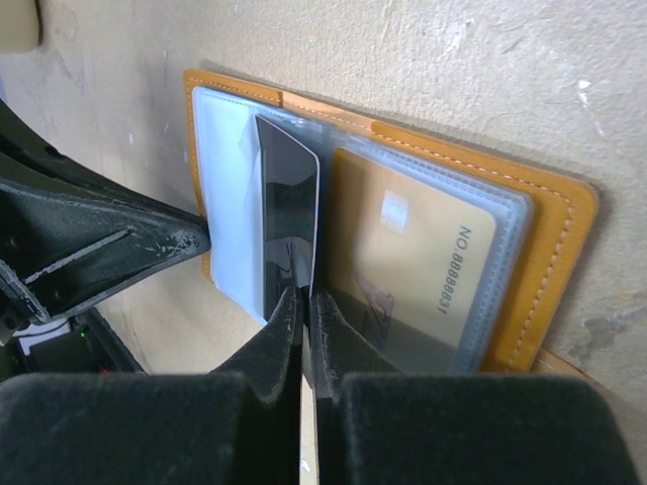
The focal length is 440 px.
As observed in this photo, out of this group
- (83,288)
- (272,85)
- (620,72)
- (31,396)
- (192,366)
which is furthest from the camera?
(192,366)

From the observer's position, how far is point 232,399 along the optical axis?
0.034 meters

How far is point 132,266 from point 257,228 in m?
0.072

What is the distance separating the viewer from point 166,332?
1.048ft

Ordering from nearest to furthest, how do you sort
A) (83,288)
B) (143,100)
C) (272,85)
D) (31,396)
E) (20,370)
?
(31,396) → (272,85) → (83,288) → (143,100) → (20,370)

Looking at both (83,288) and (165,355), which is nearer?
(83,288)

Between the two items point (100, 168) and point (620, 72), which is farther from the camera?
point (100, 168)

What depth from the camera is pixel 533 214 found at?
0.098 meters

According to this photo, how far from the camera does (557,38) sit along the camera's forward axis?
8.7 centimetres

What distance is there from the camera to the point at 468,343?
0.376 ft

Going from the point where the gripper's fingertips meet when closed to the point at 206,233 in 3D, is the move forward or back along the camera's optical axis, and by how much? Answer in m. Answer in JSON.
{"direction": "forward", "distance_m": 0.050}

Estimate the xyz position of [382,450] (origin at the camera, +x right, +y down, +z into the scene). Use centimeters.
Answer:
(0.4, 1.5, 3.1)

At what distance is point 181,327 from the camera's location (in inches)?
11.46

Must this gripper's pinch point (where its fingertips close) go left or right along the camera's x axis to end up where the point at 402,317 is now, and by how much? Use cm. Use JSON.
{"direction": "right", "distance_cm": 2.9}

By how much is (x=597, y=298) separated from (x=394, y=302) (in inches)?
2.10

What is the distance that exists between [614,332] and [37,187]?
7.81 inches

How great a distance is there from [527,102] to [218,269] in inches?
5.86

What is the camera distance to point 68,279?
197mm

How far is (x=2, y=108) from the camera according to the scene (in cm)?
18.9

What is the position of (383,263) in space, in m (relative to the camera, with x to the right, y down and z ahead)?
(0.018, 0.006, 0.132)

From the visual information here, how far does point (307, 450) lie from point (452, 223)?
62 mm

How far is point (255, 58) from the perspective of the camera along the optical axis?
0.156m

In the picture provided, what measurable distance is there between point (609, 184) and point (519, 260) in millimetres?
24

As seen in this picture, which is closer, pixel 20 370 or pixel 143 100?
pixel 143 100

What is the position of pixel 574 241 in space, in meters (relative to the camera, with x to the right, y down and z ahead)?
(0.053, 0.000, 0.094)

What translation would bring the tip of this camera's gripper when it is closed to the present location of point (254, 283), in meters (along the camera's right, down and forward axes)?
(-0.023, -0.001, 0.033)

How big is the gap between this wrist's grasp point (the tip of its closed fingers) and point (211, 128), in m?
0.077
